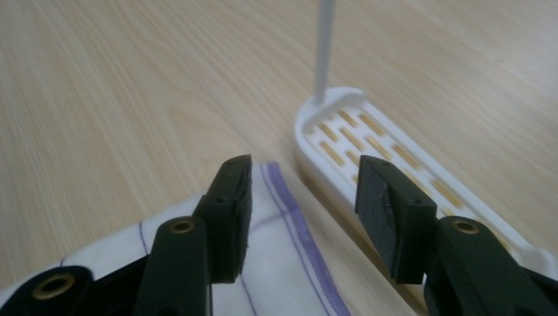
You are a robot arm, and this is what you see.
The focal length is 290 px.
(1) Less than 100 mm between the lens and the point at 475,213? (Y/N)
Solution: N
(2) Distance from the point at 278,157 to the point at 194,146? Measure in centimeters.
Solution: 6.2 cm
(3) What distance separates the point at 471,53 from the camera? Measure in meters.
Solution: 0.240 m
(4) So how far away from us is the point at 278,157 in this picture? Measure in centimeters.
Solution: 20.1 cm
